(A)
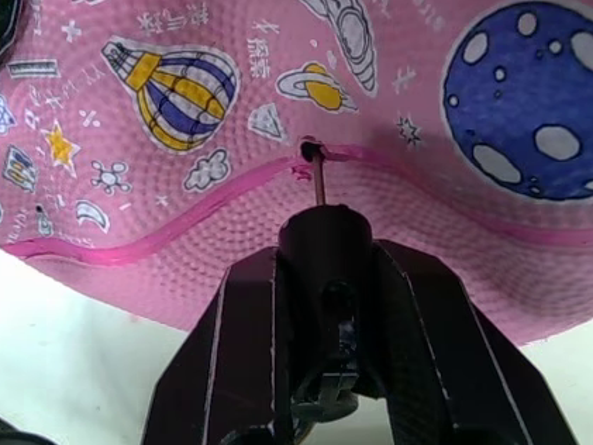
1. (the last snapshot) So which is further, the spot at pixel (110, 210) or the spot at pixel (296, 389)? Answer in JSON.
{"value": "spot at pixel (110, 210)"}
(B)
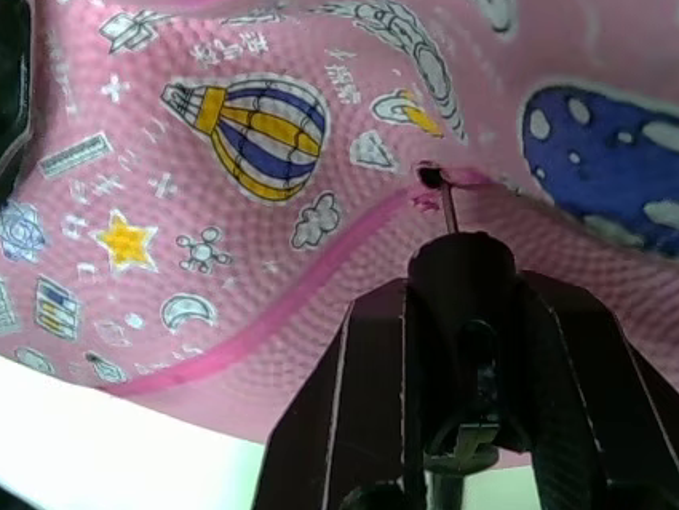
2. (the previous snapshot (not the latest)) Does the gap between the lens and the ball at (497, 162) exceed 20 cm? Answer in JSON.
{"value": false}
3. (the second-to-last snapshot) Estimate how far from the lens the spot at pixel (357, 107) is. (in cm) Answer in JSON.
{"value_cm": 10.1}
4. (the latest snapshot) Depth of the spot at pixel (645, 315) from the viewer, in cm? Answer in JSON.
{"value_cm": 8.9}
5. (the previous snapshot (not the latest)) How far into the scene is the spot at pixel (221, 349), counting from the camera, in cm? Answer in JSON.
{"value_cm": 6.9}
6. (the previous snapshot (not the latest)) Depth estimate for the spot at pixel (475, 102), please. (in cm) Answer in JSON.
{"value_cm": 7.8}
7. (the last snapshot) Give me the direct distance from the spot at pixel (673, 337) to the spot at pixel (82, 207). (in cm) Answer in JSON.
{"value_cm": 9.2}
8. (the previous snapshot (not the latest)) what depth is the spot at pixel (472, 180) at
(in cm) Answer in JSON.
{"value_cm": 9.0}
